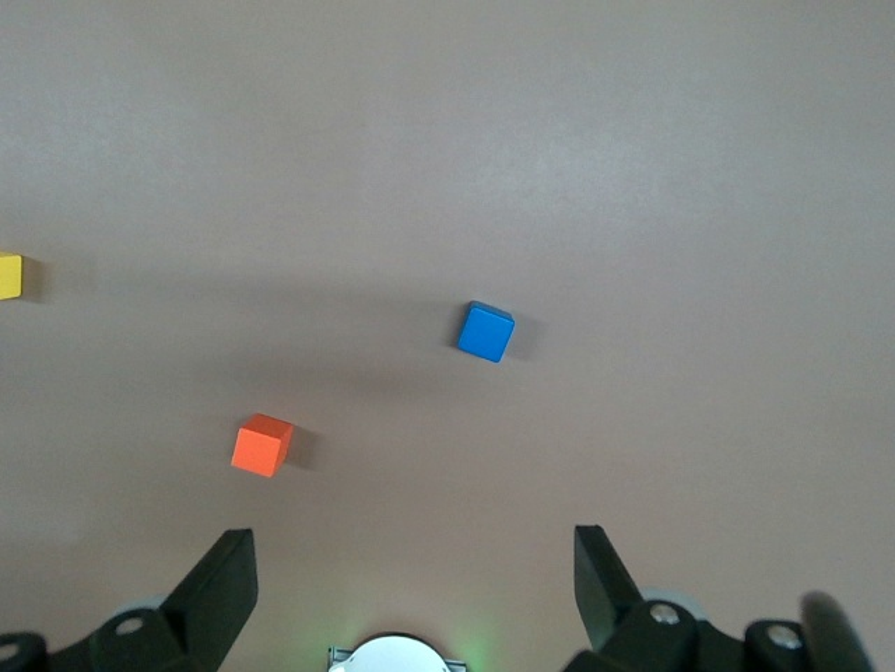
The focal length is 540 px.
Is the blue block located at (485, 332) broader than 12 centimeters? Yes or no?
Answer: no
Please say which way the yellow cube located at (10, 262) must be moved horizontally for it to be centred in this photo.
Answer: right
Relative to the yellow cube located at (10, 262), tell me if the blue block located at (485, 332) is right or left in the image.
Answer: right
